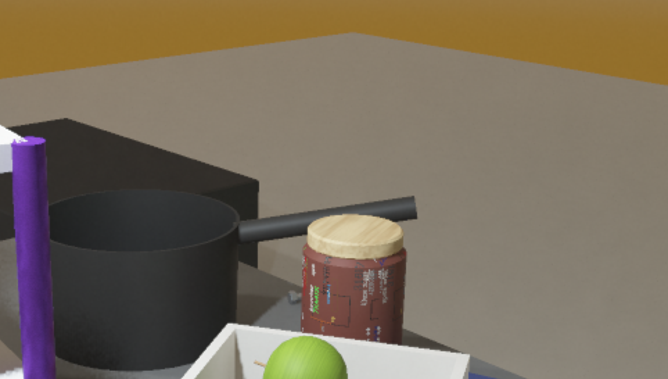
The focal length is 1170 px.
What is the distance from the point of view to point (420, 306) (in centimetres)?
290.7

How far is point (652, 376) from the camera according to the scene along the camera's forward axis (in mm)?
2564

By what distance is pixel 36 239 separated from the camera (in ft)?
2.09

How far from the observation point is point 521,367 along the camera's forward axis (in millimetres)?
2584

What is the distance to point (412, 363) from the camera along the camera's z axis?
3.063 ft

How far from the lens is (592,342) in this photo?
273.3 centimetres

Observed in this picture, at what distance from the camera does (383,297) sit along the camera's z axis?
3.244ft
